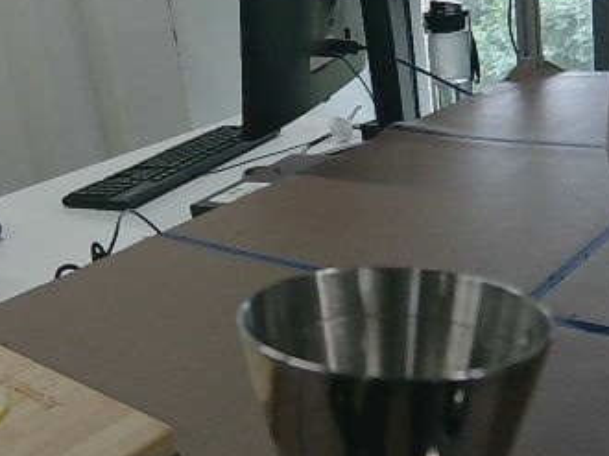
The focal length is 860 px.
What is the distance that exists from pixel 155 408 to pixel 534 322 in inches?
16.15

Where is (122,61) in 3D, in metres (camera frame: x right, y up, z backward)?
(-0.544, 0.498, -2.561)

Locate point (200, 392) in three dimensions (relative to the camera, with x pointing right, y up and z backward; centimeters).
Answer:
(-6.7, -10.6, -56.3)

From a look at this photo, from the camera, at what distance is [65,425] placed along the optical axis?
1.672 feet

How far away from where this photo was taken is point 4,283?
42.86 inches

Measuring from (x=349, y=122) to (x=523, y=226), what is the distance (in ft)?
2.554

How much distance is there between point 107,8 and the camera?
252.3 centimetres

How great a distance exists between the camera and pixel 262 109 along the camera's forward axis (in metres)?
1.056

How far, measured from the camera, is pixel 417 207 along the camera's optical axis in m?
0.843

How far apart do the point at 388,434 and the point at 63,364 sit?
0.515 m

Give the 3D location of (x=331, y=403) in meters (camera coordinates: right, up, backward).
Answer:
(0.005, -0.031, -0.152)

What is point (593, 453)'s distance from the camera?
448mm

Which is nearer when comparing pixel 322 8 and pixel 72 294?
pixel 72 294

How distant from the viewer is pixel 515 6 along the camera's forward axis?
1346 mm

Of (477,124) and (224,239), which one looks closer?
(224,239)

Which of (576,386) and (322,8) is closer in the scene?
(576,386)

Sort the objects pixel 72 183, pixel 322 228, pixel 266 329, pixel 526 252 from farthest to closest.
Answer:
pixel 72 183, pixel 322 228, pixel 526 252, pixel 266 329

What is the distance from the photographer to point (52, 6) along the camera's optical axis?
2.622 metres

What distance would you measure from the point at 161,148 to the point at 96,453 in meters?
1.202

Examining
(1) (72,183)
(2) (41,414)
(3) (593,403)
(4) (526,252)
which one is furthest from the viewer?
(1) (72,183)

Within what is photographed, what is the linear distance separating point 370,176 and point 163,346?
1.317 ft

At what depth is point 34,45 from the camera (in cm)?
271.9

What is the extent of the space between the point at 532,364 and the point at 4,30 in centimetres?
288.3
